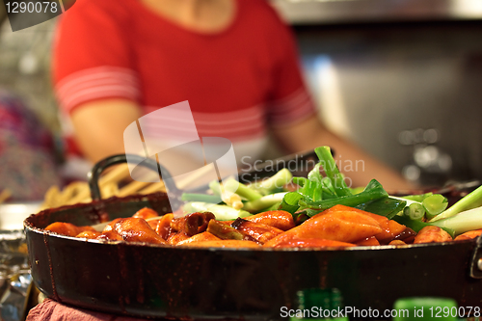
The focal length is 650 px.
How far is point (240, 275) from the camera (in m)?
0.581
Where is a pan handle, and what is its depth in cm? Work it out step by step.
Position in the image: (121, 160)
Endpoints: (87, 174), (167, 171)
Size in pixels = sqrt((167 - 87)^2 + (174 - 171)^2) = 80 px
True size ≈ 10.5 cm
Distance from the camera = focal length * true size / size in pixels = 650 * 10.5 / 80 = 85.3 cm
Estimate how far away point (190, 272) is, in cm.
59.0
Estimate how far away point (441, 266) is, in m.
0.583
